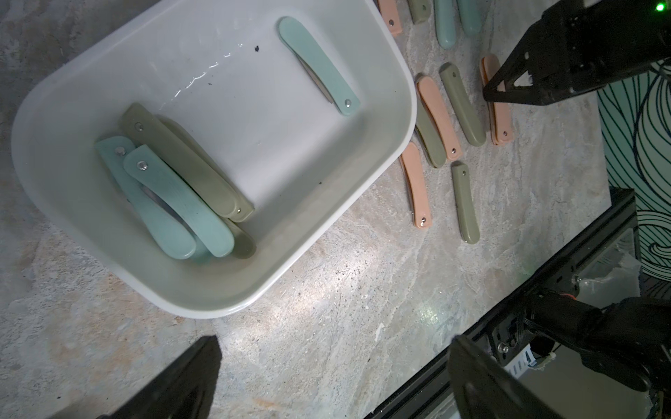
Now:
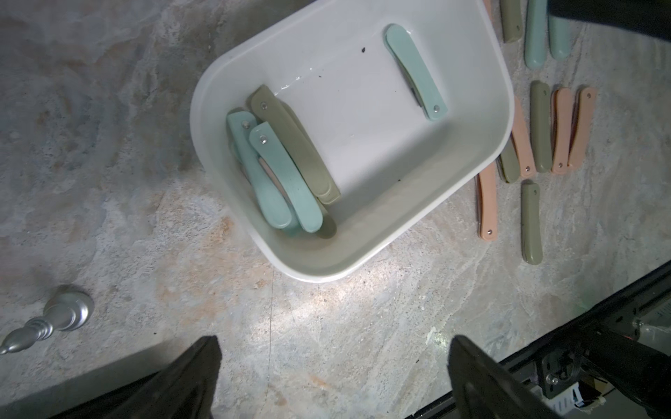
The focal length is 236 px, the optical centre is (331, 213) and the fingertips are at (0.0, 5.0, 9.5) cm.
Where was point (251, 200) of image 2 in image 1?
[143, 234]
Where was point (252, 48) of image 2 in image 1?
[88, 64]
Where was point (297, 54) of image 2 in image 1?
[165, 64]
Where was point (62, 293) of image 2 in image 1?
out of view
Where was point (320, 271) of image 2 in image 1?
[233, 298]
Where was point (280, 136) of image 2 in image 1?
[166, 158]
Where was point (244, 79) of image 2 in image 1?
[104, 100]
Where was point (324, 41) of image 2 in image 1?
[199, 45]
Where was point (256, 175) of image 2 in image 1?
[144, 207]
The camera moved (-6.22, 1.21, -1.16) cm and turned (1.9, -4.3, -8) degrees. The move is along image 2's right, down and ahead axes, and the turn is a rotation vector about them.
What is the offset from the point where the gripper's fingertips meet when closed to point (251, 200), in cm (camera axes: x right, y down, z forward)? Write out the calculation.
Match in image 1: (143, 234)
Lens distortion: small
With the camera's turn undone = (143, 234) rotated by (-1.9, 4.3, 8) degrees = (169, 217)
Shift in x = 169 - 251 = -82 px
Pixels from centre = 169 - 331 = -162 px
Depth = (focal length × move right - pixels from centre × move ahead) / shift = (236 × (-6.22) - (-162) × (-1.16)) / (-82) = (-1467.92 - 187.92) / (-82) = -1655.84 / (-82) = 20.2 cm
Right of the camera = (x - centre x) × depth / focal length = (251 - 331) × 20.2 / 236 = -6.8 cm
Down from the camera = (y - centre y) × depth / focal length = (200 - 213) × 20.2 / 236 = -1.1 cm
Offset = (right, down, depth) - fingertips = (-6.8, -1.1, 20.2) - (0.0, 5.0, 9.5) = (-6.8, -6.1, 10.7) cm
Between the fingers? no
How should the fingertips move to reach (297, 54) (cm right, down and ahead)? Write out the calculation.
Match in image 1: (165, 64)
Lens distortion: small
With the camera's turn undone = (165, 64) rotated by (-1.9, 4.3, 8) degrees = (213, 62)
Shift in x = 213 - 297 = -84 px
Pixels from centre = 213 - 331 = -118 px
Depth = (focal length × move right - pixels from centre × move ahead) / shift = (236 × (-6.22) - (-118) × (-1.16)) / (-84) = (-1467.92 - 136.88) / (-84) = -1604.8 / (-84) = 19.1 cm
Right of the camera ≈ -2.8 cm
Down from the camera ≈ -12.1 cm
Offset = (right, down, depth) - fingertips = (-2.8, -12.1, 19.1) - (0.0, 5.0, 9.5) = (-2.8, -17.1, 9.6) cm
Between the fingers? no
